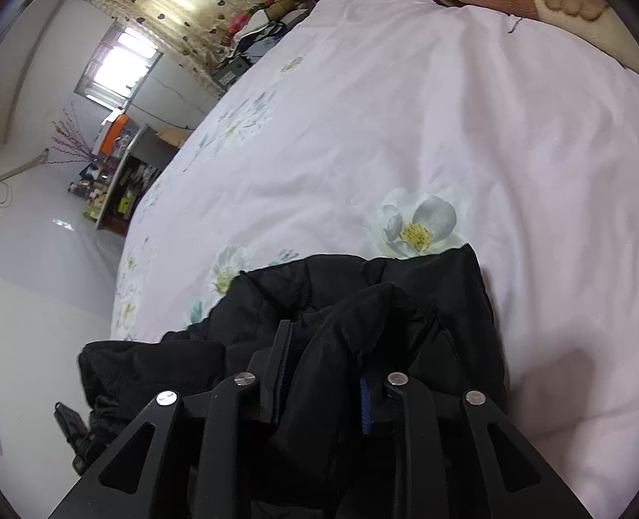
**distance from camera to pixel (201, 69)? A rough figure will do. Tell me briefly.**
The distance from the camera to pixel (201, 69) is 1.12m.

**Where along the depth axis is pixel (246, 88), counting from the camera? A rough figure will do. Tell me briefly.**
The camera is separated from pixel (246, 88) by 0.65m.

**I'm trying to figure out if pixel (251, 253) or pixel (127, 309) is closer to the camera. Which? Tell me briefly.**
Of pixel (251, 253) and pixel (127, 309), the camera is closer to pixel (251, 253).

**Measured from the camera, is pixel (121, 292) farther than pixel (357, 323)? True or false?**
true

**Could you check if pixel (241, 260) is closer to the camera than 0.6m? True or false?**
true

